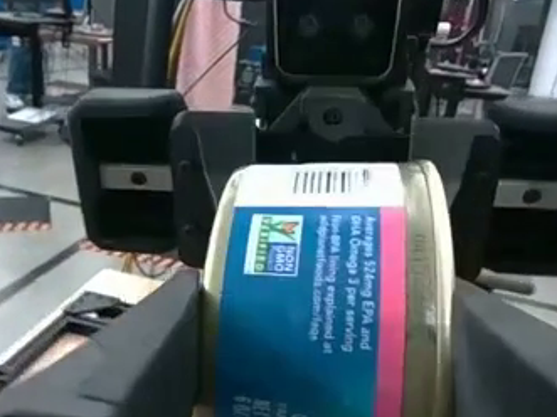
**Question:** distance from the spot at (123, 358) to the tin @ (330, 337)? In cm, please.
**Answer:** My estimate is 3.8 cm.

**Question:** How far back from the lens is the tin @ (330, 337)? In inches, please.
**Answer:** Depth: 3.7 in.

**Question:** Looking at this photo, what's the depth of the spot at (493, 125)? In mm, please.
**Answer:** Somewhere near 170 mm.

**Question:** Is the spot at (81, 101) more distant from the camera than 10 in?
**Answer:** No.

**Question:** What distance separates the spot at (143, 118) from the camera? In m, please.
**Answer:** Roughly 0.188 m.

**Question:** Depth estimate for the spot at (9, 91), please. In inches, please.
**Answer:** 182.8 in.

